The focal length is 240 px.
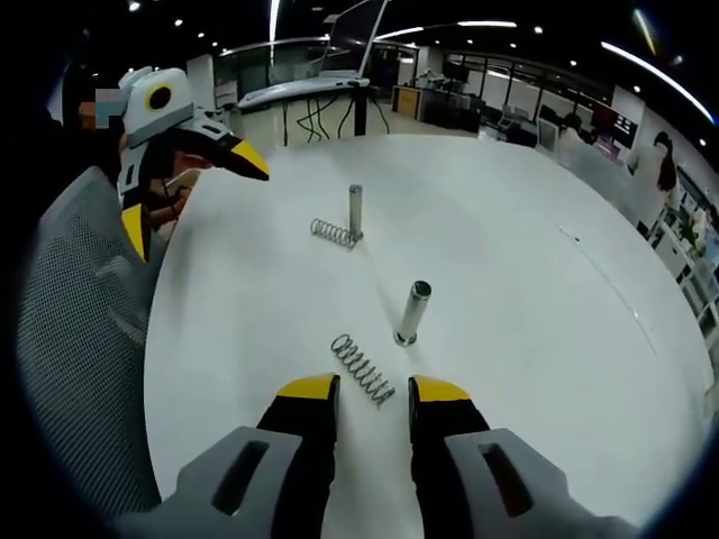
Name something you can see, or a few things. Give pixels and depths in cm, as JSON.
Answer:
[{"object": "spring", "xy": [363, 370], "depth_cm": 15.2}, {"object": "pin", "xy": [413, 311], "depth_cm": 13.5}]

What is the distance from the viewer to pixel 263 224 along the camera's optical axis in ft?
0.849

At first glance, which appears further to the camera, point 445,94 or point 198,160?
point 445,94

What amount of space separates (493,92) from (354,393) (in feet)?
21.586

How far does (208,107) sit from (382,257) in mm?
6659

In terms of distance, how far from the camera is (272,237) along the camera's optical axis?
9.54 inches

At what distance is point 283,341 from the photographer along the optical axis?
0.534ft

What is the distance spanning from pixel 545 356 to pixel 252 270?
281mm

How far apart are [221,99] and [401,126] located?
14.808ft

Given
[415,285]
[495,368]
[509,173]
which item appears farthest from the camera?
[509,173]

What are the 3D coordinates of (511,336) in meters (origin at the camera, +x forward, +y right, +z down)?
(0.170, 0.121, 0.053)

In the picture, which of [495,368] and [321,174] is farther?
[321,174]

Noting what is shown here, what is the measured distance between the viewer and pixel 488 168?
0.432 m

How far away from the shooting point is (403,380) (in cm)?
14.8

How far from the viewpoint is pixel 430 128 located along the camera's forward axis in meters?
3.785

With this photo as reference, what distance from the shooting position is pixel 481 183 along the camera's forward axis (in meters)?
0.369

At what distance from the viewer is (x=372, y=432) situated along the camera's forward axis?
0.403ft

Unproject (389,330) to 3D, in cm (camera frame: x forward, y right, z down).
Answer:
(17.4, 1.5, 4.2)
